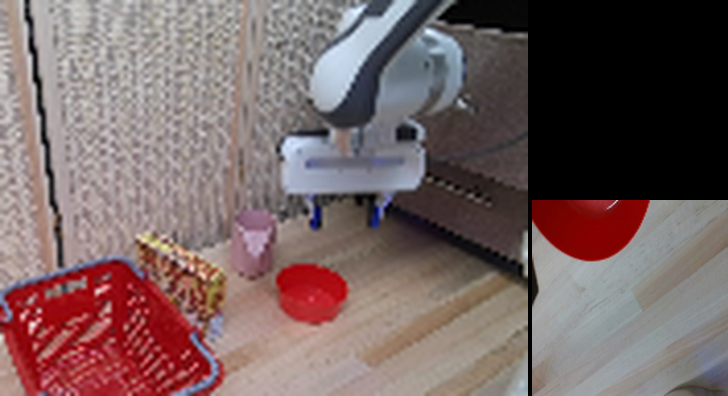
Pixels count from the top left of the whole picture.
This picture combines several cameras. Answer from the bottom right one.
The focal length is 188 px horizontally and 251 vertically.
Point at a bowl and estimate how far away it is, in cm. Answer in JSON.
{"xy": [592, 225], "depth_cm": 20.4}
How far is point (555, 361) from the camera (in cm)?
30.5
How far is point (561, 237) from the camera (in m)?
0.189
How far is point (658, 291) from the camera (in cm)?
25.2
